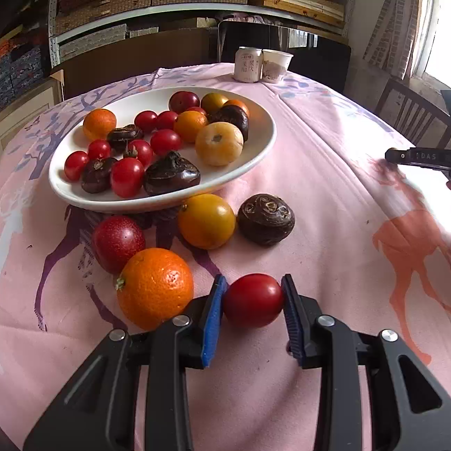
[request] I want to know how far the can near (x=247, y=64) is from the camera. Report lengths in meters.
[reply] 0.382 m
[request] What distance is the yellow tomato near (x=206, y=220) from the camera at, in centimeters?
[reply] 12.6 cm
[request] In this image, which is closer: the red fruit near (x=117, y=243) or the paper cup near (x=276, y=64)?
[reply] the red fruit
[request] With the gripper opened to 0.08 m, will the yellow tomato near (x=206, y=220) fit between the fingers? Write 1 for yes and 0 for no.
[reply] 1
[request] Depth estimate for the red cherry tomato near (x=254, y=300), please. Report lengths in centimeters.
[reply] 9.7 cm
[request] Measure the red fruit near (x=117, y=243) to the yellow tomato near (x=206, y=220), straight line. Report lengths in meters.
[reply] 0.057 m
